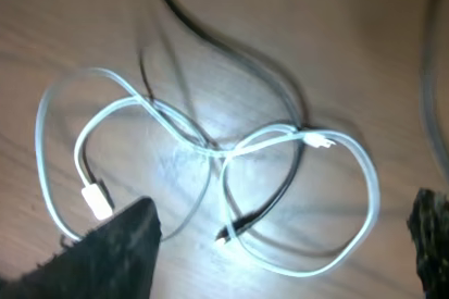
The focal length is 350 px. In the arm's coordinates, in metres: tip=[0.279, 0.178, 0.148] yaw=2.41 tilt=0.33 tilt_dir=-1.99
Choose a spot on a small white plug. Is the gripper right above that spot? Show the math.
Small white plug: at (91, 191)
Going straight down, the gripper lands at: (300, 125)
Gap right in the picture ≈ -0.168 m
Gap up in the picture ≈ -0.060 m
Picture right, in the arm's axes = (cos(yaw), sin(yaw)) = (cos(2.41), sin(2.41)) = (-0.744, 0.668)
Picture up, in the arm's axes = (-sin(yaw), cos(yaw)) = (-0.668, -0.744)
Move = gap right · picture right + gap up · picture up = -0.168 · (-0.744, 0.668) + (-0.060) · (-0.668, -0.744) = (0.165, -0.068) m
New position = tip + move = (0.279, 0.178) + (0.165, -0.068) = (0.444, 0.110) m
Length of the move = √(0.165² + (-0.068)²) = 0.178 m
Lined up (within 0.02 m)? 0.178 ≥ 0.02, so no
